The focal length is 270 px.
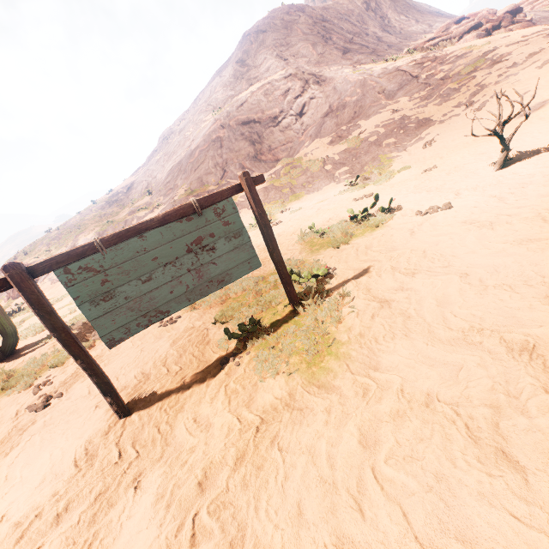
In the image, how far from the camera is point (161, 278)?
12.1ft

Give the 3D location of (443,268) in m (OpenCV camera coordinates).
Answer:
(2.49, -0.08, 4.03)

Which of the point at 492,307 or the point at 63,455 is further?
the point at 63,455

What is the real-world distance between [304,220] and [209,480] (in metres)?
10.0

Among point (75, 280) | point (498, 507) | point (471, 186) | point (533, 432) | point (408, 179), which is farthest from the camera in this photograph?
point (408, 179)

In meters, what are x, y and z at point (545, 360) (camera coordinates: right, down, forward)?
(2.19, 0.70, 2.22)

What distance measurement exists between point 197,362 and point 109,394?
1187 mm

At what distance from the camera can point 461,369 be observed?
244 cm

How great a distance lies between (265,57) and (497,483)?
140 ft

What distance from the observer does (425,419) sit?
7.02 ft

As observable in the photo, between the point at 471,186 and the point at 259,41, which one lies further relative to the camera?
the point at 259,41

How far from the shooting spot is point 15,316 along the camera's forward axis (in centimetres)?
1861

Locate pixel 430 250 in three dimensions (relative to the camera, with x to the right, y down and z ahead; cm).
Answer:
(268, -41, 473)

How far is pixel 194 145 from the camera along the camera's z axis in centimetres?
2747

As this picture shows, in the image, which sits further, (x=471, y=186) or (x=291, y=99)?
(x=291, y=99)

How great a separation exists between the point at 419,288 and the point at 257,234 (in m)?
9.41

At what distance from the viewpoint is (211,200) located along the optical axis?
385 cm

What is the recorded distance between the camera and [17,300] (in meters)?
25.3

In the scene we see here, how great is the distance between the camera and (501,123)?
7227 millimetres

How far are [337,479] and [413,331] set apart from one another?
177 cm

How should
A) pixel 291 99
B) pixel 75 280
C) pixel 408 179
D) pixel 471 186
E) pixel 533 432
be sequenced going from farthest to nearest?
pixel 291 99 → pixel 408 179 → pixel 471 186 → pixel 75 280 → pixel 533 432

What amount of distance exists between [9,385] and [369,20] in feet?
229

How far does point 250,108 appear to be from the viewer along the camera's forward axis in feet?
83.4
